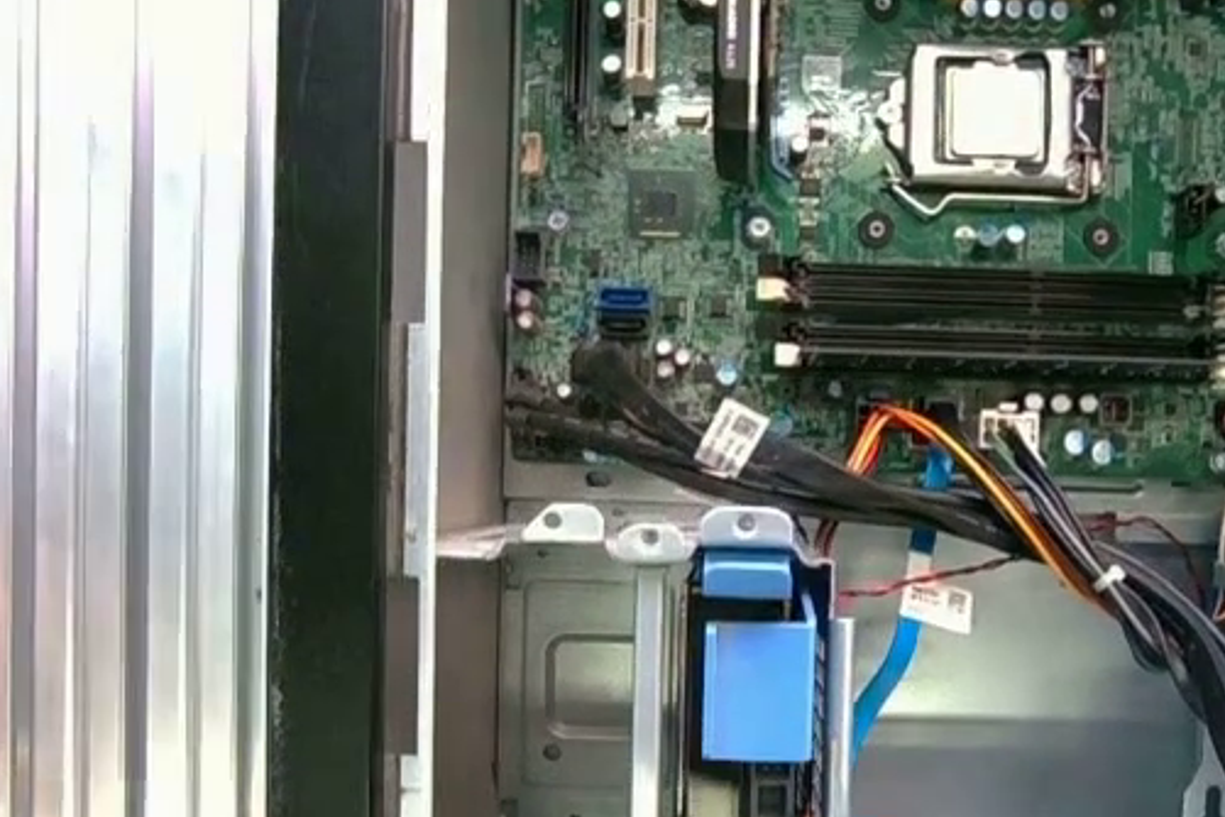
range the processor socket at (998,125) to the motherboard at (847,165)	0.051 metres
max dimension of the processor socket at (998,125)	0.073 metres
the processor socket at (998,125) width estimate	0.050 metres
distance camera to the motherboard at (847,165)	0.318 metres
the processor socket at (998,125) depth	0.314 metres
